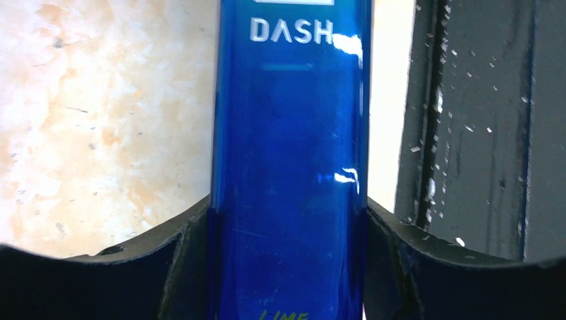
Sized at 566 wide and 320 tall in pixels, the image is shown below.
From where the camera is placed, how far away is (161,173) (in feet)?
0.672

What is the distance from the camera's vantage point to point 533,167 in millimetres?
192

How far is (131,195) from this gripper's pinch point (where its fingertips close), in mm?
123

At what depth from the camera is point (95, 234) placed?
20.1 cm

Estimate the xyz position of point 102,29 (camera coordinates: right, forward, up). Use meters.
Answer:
(-0.142, 0.219, 0.100)

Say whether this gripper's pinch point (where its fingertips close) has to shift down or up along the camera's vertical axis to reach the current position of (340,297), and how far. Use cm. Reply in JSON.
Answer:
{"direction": "down", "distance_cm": 3.0}

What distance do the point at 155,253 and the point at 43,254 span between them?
0.202 metres

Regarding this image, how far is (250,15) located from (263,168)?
0.056 meters

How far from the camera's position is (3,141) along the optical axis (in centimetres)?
21.0

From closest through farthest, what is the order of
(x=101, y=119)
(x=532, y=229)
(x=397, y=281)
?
(x=397, y=281), (x=532, y=229), (x=101, y=119)

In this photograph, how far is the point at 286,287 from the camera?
102 mm

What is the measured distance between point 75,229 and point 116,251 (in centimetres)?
16.6

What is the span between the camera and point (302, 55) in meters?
0.105

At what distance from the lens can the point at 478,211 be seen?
0.194 metres

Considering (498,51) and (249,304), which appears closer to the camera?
(249,304)

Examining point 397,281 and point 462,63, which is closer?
point 397,281

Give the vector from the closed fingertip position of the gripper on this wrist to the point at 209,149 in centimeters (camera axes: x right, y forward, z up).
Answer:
(-5.6, 5.7, 2.7)

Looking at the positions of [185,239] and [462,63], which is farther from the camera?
[462,63]

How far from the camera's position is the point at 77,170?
206mm

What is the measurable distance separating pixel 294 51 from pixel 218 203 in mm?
62

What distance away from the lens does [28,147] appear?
0.209 meters

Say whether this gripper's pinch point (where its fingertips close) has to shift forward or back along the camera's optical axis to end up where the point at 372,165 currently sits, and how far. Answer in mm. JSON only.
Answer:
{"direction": "forward", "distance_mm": 53}

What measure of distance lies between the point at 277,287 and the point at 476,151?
173mm

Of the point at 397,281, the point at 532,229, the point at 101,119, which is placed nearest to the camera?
the point at 397,281

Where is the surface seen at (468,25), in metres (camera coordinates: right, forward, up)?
(0.132, 0.209, 0.099)

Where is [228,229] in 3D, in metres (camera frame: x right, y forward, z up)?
(-0.021, 0.104, -0.025)

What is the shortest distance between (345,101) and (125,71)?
7.29 inches
